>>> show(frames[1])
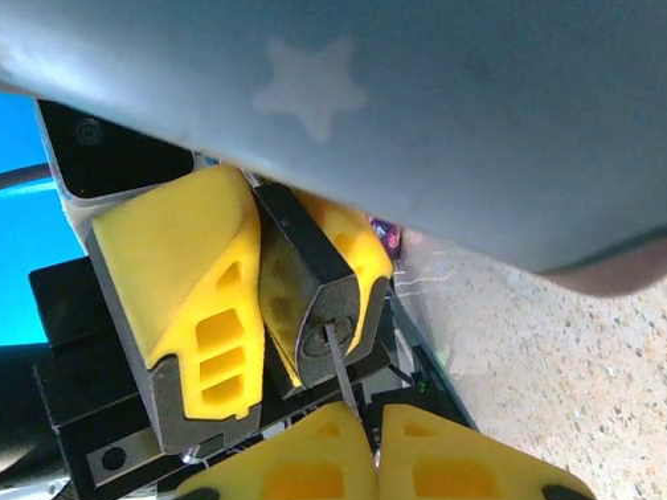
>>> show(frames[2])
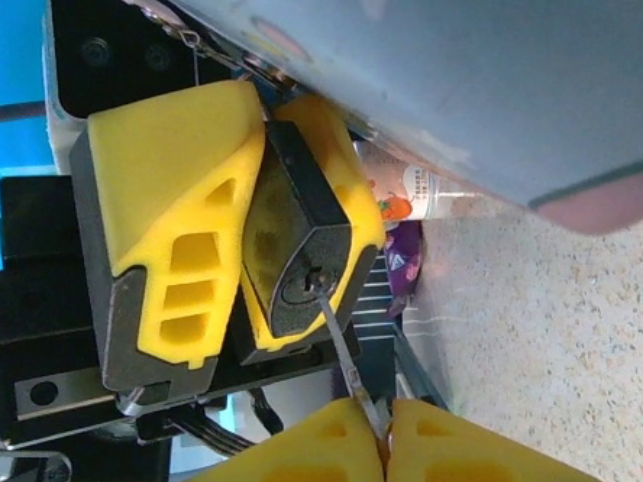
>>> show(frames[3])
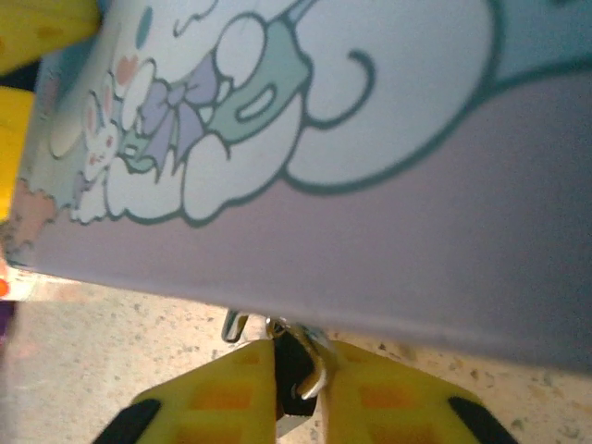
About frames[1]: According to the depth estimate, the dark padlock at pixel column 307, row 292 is 92 mm from the camera.
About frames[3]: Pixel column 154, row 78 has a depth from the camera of 66 mm.
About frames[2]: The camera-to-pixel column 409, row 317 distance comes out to 644 mm.
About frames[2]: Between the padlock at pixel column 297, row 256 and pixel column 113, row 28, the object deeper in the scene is pixel column 113, row 28.
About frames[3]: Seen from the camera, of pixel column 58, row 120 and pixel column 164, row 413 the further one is pixel column 58, row 120.
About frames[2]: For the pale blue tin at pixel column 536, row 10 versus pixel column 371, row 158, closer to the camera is the pale blue tin at pixel column 536, row 10.
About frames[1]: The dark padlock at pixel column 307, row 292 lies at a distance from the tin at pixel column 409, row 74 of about 62 mm.
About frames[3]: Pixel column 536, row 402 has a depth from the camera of 77 mm.
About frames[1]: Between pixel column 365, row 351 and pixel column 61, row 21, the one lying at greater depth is pixel column 365, row 351.
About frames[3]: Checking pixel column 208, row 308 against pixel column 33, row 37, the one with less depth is pixel column 33, row 37.
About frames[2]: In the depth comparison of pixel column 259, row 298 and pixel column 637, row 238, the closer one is pixel column 259, row 298.
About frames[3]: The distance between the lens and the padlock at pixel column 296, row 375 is 84 mm.
